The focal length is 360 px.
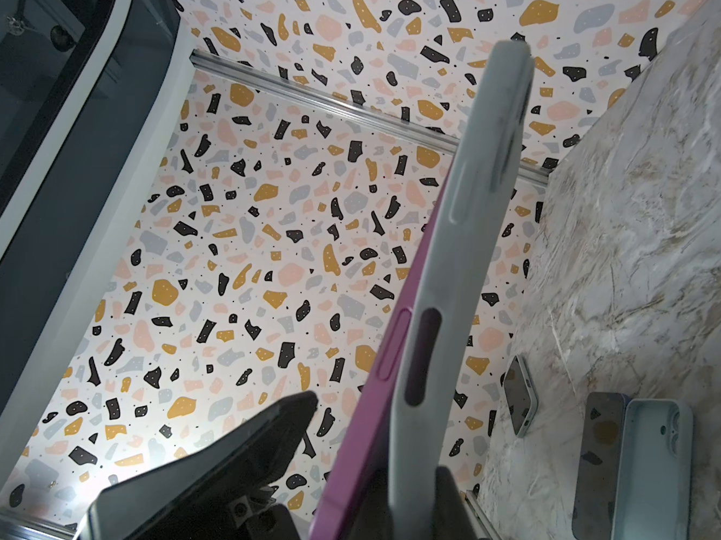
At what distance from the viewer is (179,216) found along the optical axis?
979 millimetres

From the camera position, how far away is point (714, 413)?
240 mm

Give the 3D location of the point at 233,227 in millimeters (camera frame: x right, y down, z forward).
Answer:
(-304, -96, 957)

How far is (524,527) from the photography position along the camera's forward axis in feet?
1.554

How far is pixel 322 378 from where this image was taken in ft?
2.791

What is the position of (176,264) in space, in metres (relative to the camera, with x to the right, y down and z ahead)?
(-0.432, -0.010, 0.952)

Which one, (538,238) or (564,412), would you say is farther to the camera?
(538,238)

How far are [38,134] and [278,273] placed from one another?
1734 millimetres

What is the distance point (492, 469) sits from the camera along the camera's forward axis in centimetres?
65.8

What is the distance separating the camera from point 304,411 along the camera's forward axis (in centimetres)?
12.8

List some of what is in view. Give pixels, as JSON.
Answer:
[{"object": "pale grey case", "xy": [469, 210]}]

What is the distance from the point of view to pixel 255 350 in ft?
2.891

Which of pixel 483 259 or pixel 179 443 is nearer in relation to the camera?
pixel 483 259

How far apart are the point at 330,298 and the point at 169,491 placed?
76.6cm

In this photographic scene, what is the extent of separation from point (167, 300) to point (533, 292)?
837mm

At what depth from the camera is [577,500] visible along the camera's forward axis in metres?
0.366

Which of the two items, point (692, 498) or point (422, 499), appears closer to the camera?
point (422, 499)

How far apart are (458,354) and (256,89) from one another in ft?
3.525
